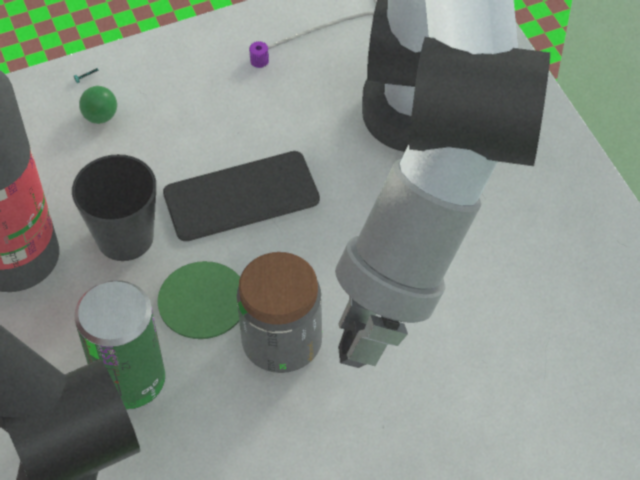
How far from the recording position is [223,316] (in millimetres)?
1315

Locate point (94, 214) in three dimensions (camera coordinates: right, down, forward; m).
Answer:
(-0.221, -0.025, 1.356)

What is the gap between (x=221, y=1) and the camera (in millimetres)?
2701

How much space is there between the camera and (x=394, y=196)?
1.034 meters

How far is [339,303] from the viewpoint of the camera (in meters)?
1.326

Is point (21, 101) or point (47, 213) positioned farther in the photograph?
point (21, 101)

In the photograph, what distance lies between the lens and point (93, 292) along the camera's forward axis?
1191 millimetres

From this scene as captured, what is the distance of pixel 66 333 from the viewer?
131.1 centimetres

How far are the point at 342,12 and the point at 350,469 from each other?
55.7cm

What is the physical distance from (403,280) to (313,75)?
49.6 centimetres

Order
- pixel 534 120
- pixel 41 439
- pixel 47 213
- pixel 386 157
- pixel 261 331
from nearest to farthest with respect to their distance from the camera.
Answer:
1. pixel 41 439
2. pixel 534 120
3. pixel 261 331
4. pixel 47 213
5. pixel 386 157

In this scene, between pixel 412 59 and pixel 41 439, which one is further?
pixel 412 59

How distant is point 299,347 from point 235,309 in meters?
0.099

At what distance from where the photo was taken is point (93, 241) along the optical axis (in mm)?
1371

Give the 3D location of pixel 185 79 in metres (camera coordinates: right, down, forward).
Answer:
(-0.145, -0.173, 1.492)

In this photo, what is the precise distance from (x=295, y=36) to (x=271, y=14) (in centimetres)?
4.6

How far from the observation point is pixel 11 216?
4.093 ft
